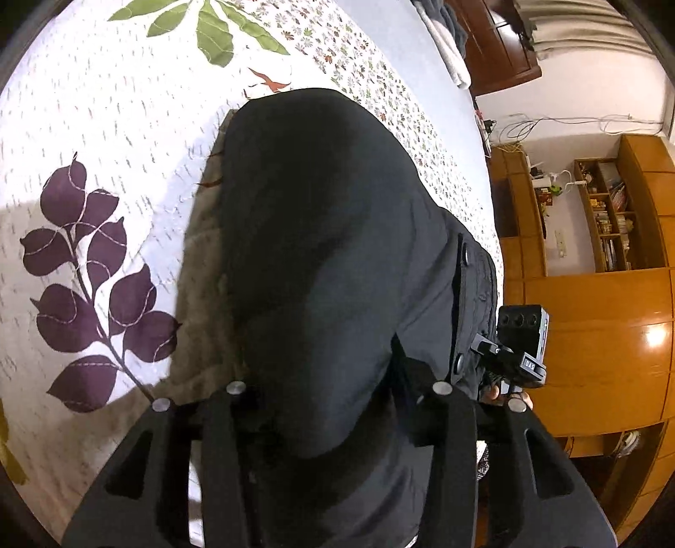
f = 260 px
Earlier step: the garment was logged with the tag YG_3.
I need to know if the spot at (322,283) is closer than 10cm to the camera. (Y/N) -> Y
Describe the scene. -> A black piece of fabric, possibly a garment, lies on a bed covered with a white quilt decorated with leaves and small flowers. Dark gripper jaws are at the bottom of the view, and another gripper-like device is at the right edge of the fabric. Wooden furniture with shelves stands in the background.
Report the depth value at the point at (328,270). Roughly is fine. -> Roughly 9cm from the viewpoint.
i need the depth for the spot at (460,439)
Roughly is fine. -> I'd say 6cm.
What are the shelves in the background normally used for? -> They are used for storing or displaying things such as books.
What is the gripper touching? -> Black fabric.
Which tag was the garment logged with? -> The garment was logged with the tag YG_3.
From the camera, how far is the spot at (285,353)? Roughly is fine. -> It's roughly 8cm from the lens.
